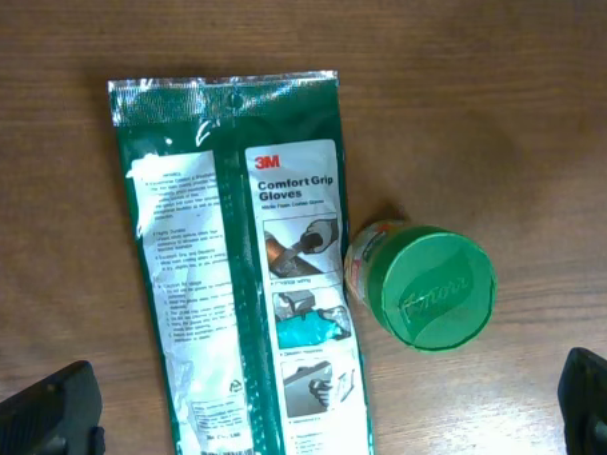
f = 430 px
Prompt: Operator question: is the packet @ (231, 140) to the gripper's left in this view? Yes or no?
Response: Yes

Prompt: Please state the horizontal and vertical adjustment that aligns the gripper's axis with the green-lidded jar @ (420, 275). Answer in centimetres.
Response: Right 5.3 centimetres, then down 4.8 centimetres

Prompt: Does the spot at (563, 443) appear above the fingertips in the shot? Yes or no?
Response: No

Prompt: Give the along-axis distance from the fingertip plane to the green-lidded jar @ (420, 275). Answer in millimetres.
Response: 121 millimetres

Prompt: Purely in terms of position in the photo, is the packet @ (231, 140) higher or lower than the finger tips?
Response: Higher

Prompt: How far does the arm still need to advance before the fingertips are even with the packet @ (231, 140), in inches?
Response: 7.8 inches

